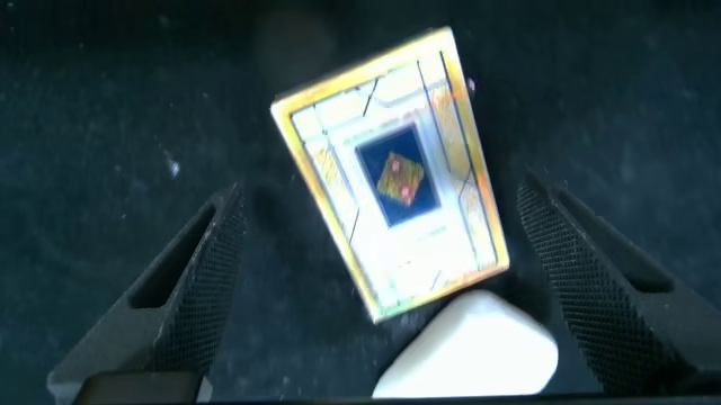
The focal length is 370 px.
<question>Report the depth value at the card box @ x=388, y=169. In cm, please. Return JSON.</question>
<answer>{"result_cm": 12.5}</answer>
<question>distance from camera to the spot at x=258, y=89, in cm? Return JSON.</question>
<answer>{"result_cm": 12.6}</answer>
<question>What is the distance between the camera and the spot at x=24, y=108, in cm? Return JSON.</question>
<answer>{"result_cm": 11.7}</answer>
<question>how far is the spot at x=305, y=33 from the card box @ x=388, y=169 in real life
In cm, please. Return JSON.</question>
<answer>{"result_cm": 5.3}</answer>
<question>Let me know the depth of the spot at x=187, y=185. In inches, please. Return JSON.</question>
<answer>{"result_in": 5.3}</answer>
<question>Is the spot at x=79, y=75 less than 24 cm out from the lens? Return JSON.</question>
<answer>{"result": true}</answer>
